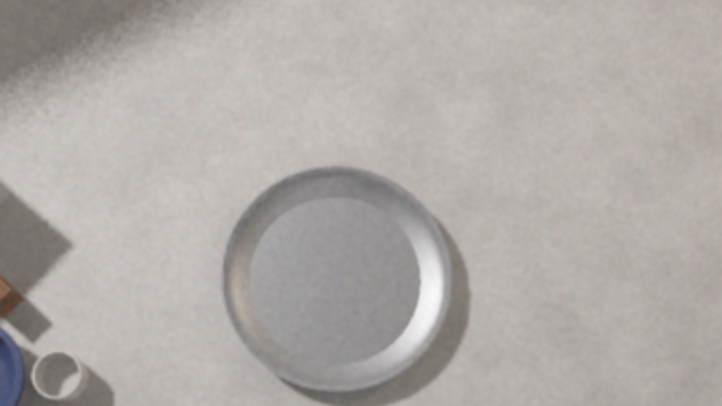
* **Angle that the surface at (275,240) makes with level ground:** 0°
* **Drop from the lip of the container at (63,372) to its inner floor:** 2 centimeters
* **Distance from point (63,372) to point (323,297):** 19 centimeters
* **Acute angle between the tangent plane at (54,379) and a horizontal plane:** 1°
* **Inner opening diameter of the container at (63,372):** 3 centimeters
